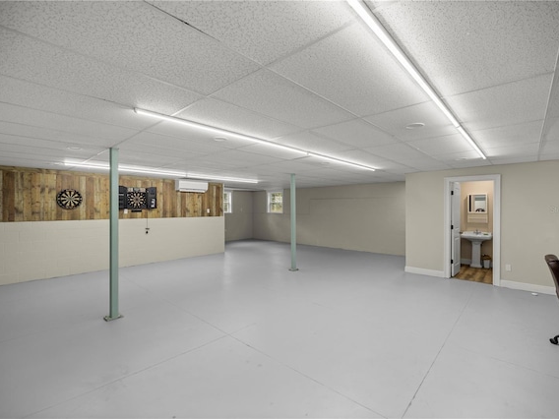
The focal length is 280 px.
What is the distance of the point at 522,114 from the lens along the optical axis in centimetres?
252

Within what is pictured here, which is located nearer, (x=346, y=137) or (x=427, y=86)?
(x=427, y=86)

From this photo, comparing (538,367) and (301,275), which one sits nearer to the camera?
(538,367)

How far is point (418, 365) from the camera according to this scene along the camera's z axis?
2.58 m

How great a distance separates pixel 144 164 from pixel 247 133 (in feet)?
10.3

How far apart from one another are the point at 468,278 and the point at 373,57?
5.97m

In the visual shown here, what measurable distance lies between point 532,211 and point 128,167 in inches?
303

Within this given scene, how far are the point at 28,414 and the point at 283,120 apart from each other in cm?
301

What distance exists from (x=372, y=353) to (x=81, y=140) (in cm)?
406

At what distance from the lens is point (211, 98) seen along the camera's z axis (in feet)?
6.86

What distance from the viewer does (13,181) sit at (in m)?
5.32

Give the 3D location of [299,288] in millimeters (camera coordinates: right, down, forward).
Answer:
(358, 1433, 5011)

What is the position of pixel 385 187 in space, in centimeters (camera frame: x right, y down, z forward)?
(338, -71, 899)

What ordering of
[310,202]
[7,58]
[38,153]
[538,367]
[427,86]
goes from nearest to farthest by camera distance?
1. [7,58]
2. [427,86]
3. [538,367]
4. [38,153]
5. [310,202]

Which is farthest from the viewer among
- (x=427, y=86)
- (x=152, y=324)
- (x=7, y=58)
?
(x=152, y=324)

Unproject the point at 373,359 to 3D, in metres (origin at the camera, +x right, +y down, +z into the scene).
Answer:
(0.89, 1.43, 2.67)

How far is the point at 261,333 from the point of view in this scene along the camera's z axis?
3.17 metres

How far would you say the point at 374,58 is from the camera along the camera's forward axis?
1.56 metres

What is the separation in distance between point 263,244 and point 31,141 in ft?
27.7

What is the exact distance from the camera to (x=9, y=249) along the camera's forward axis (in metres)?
5.21

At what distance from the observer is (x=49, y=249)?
18.6 feet

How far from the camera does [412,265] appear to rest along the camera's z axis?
6438 millimetres
